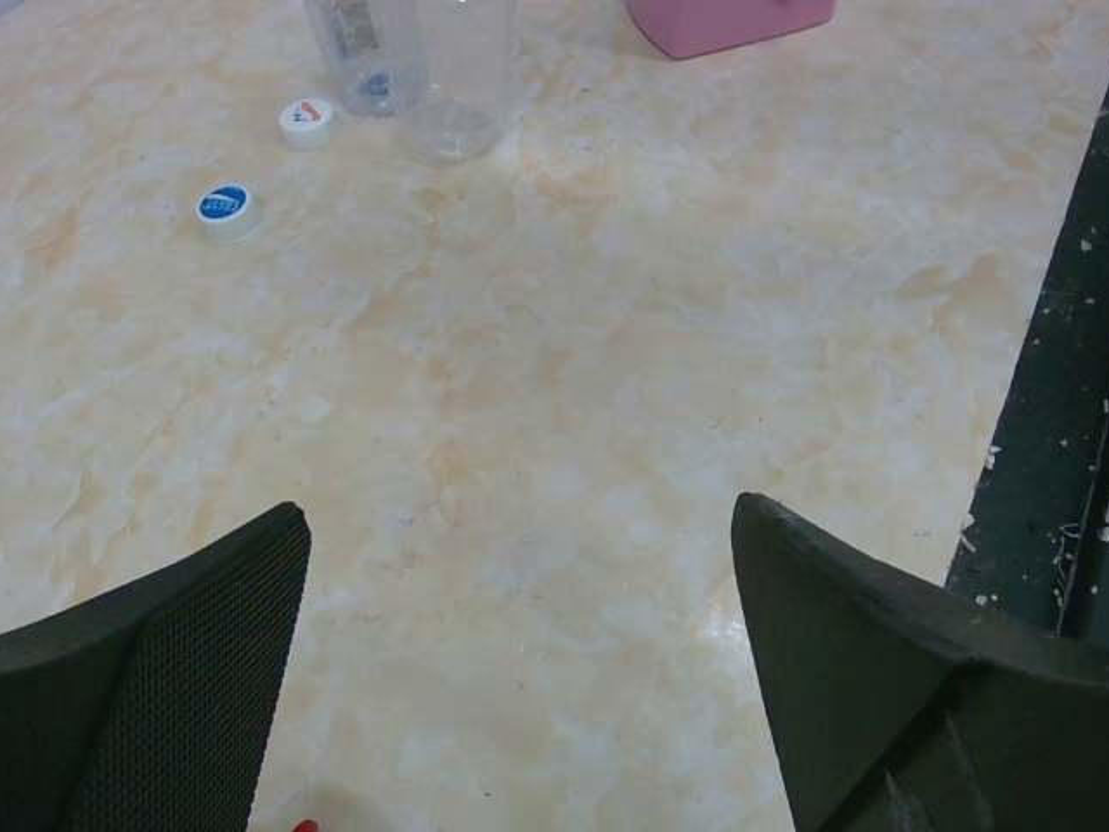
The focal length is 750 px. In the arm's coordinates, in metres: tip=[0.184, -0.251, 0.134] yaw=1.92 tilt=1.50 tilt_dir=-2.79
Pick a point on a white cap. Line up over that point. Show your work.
White cap: at (226, 212)
Going straight down, the gripper lands at: (568, 689)
Offset right in the picture: about -0.163 m
Offset up in the picture: about 0.234 m
Picture right, in the arm's axes = (cos(yaw), sin(yaw)) = (cos(1.92), sin(1.92)) = (-0.342, 0.940)
Picture up, in the arm's axes = (-sin(yaw), cos(yaw)) = (-0.940, -0.342)
Move = offset right * picture right + offset up * picture up = -0.163 * (-0.342, 0.940) + 0.234 * (-0.940, -0.342) = (-0.164, -0.233) m
Goal = tip + move = (0.184, -0.251) + (-0.164, -0.233) = (0.020, -0.484) m
Length of the move = sqrt((-0.164)^2 + (-0.233)^2) = 0.285 m
Lined up before moving (within 0.02 m)? 0.285 >= 0.02, so no
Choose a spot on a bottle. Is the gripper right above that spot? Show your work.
Bottle: at (446, 35)
Going straight down, the gripper lands at: (568, 689)
Offset right in the picture: about -0.042 m
Offset up in the picture: about 0.286 m
Picture right, in the arm's axes = (cos(yaw), sin(yaw)) = (cos(1.92), sin(1.92)) = (-0.342, 0.940)
Picture up, in the arm's axes = (-sin(yaw), cos(yaw)) = (-0.940, -0.342)
Move = offset right * picture right + offset up * picture up = -0.042 * (-0.342, 0.940) + 0.286 * (-0.940, -0.342) = (-0.254, -0.137) m
Goal = tip + move = (0.184, -0.251) + (-0.254, -0.137) = (-0.070, -0.388) m
Length of the move = sqrt((-0.254)^2 + (-0.137)^2) = 0.289 m
Lined up (within 0.02 m)? 0.289 >= 0.02, so no
